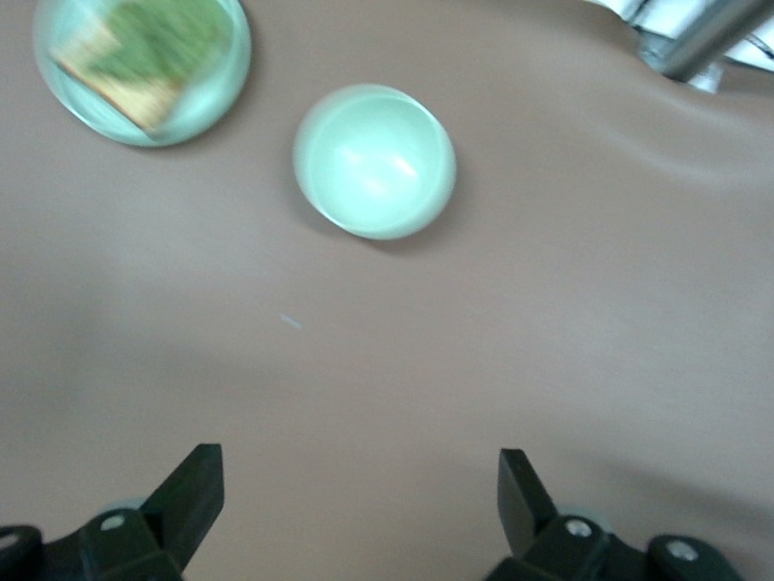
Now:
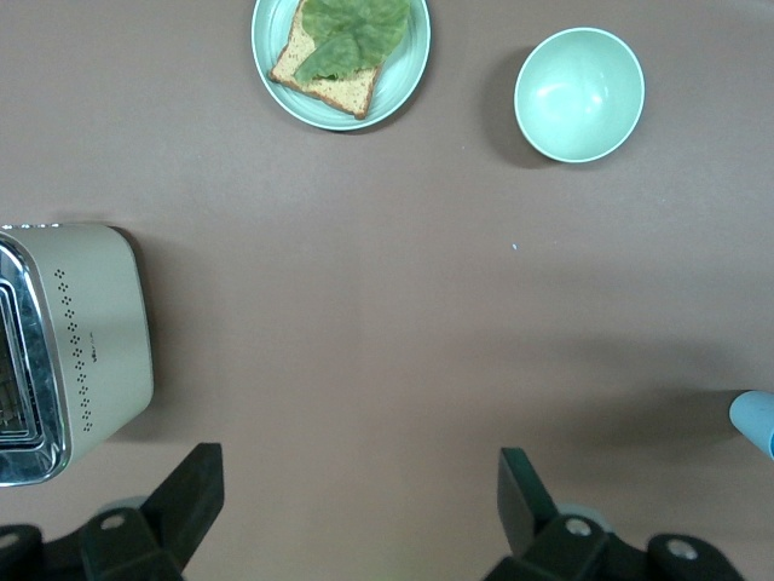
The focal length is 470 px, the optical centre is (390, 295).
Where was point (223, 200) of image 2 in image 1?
out of view
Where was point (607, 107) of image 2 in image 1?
[419, 186]
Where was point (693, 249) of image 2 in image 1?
[499, 375]
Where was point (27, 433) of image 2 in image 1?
out of view
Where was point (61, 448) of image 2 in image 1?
out of view
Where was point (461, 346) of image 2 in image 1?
[200, 429]
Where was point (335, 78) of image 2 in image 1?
[127, 83]
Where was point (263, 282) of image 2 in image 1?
out of view
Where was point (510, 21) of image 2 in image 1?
[339, 78]
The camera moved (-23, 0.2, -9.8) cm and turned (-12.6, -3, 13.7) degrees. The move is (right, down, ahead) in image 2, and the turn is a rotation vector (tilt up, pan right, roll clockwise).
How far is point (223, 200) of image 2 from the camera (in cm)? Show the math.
Same point in image 1: out of view, so can't triangulate
Estimated depth ≈ 57.2 cm
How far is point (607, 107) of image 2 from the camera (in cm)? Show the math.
Same point in image 1: (419, 186)
Lens distortion: small
Without the rotation = (419, 186) rotated by (12.6, 3, -13.7) degrees = (405, 62)
Disparity in x = 405 - 607 = -202 px
Pixels from centre = 405 - 390 = 15 px
Depth = (focal length · move right - pixels from centre · move ahead) / disparity = (470 · (-23) - 15 · (-9.8)) / (-202) = (-10810 - (-147)) / (-202) = -10663 / (-202) = 52.8 cm
